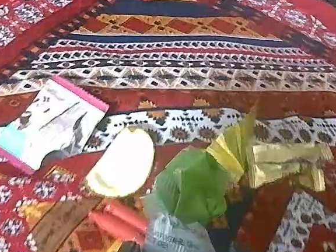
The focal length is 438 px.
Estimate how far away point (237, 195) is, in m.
0.339
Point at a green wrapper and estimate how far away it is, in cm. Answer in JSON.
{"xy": [190, 188], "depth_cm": 16.0}
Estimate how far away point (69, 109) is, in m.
0.326
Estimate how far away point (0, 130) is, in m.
0.325
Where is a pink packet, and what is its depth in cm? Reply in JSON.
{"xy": [50, 126], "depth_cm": 30.8}
